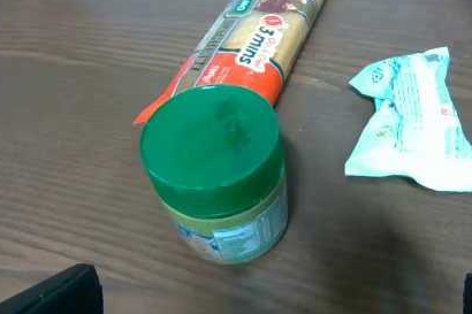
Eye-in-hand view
If the wrist camera rolled 180 degrees about its lens axis, on which side of the green-lidded jar would the pale blue sachet at [417, 120] appear, left or right?
Answer: left
Suppose the pale blue sachet at [417, 120] is moved to where the green-lidded jar now sits. Which way does it go in the image, right or left?
Answer: left
Does the spaghetti packet at [257, 32] miss out on being the more distant of it and the green-lidded jar from the lens?
Answer: no
